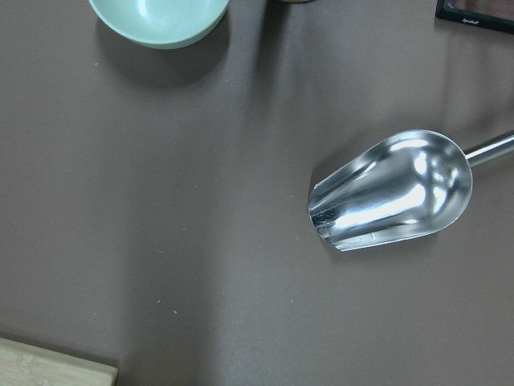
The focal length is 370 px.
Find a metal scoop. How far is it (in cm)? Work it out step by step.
Location: (405, 188)
Edge pixels: (402, 132), (425, 235)
Apparent span = √((425 - 402)² + (235 - 132)²) = 106 px
Physical span ≈ 9.7 cm
Depth = focal length × physical span / apparent span = 370 × 9.7 / 106 = 33.9 cm
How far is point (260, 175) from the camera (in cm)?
37.5
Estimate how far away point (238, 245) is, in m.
0.373
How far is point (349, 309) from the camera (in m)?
0.375
